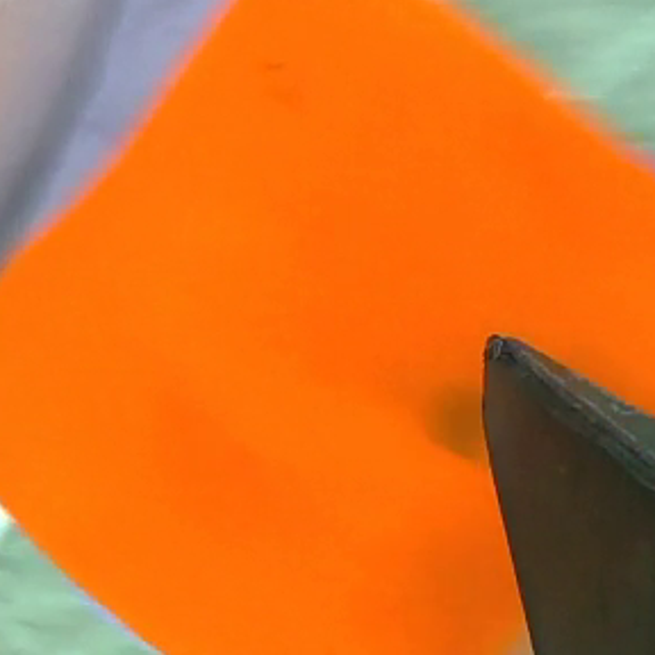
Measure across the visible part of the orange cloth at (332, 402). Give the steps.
Physical span ≈ 21.0 cm
Edges: (149, 639), (567, 102)
Span in pixels = sqrt((567 - 149)^2 + (639 - 102)^2) = 681 px
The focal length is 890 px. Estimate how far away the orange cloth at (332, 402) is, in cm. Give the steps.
Depth = focal length * physical span / span in pixels = 890 * 21.0 / 681 = 27.4 cm
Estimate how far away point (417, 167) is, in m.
0.27
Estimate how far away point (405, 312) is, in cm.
26.8
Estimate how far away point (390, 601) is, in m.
0.27
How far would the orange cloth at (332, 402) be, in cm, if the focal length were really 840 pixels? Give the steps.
Depth = focal length * physical span / span in pixels = 840 * 21.0 / 681 = 25.9 cm
